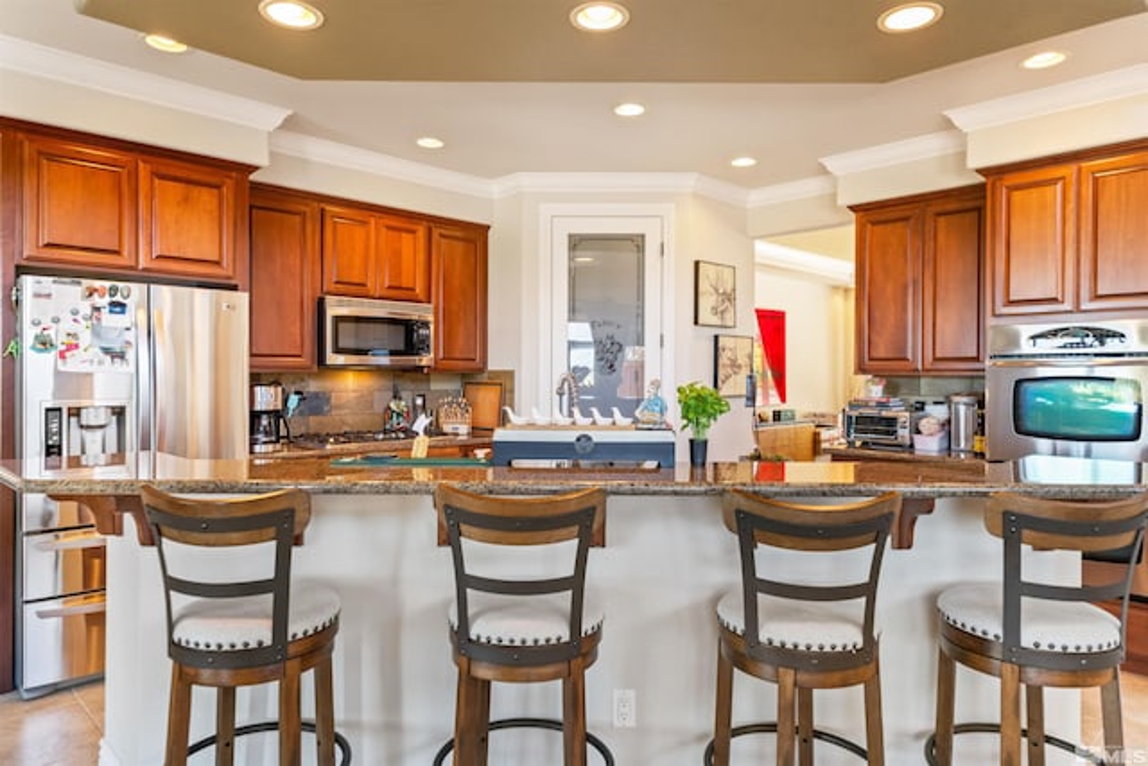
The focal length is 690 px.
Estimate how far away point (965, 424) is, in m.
3.96
